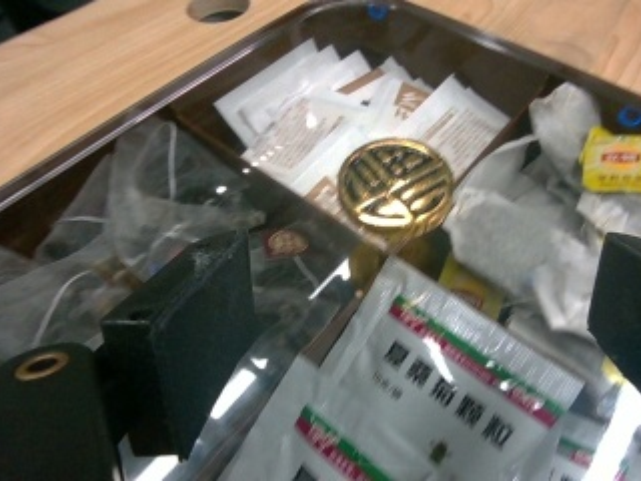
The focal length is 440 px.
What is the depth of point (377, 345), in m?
0.14
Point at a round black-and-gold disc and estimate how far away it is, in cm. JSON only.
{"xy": [395, 175], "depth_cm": 12.2}
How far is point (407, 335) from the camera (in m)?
0.14
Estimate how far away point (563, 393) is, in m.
0.12
